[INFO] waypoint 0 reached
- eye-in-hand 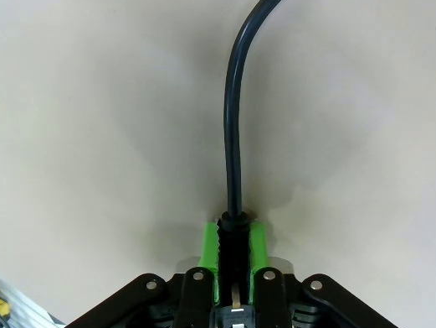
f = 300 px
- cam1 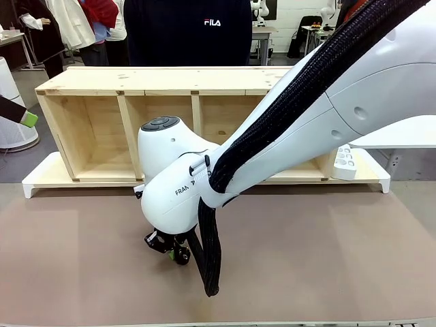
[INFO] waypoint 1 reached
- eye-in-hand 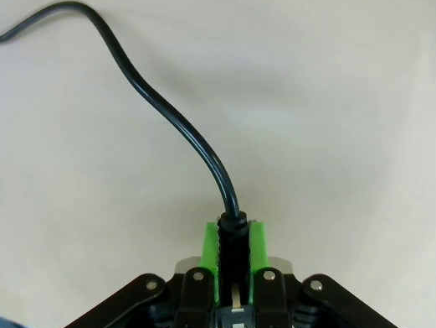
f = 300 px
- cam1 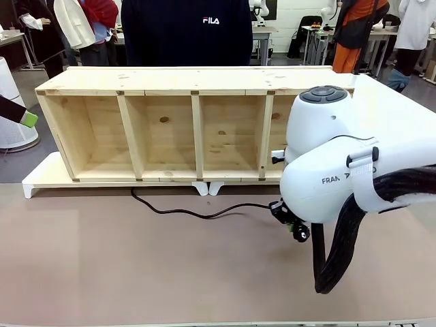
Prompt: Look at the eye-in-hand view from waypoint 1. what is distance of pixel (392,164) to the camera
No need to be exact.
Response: about 9 inches

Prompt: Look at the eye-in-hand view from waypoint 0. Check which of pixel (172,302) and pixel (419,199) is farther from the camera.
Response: pixel (419,199)

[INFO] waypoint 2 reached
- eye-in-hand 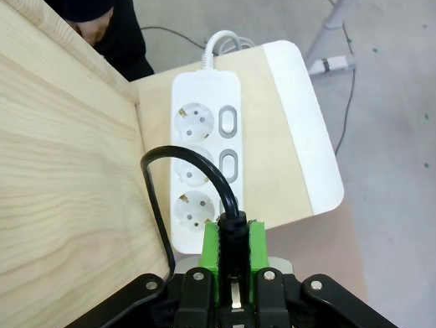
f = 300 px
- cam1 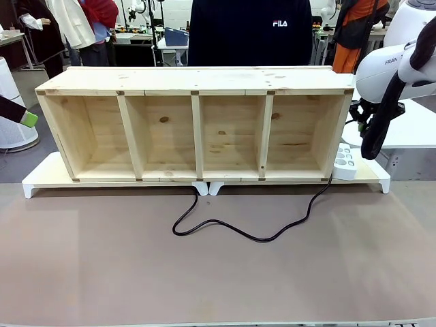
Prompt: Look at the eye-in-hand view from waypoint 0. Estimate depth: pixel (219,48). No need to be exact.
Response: about 5 inches

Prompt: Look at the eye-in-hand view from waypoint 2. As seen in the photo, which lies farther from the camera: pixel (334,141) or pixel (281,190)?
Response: pixel (334,141)

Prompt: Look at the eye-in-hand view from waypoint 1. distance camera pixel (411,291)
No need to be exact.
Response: about 10 inches

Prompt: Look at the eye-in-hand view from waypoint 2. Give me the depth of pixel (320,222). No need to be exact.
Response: about 14 inches

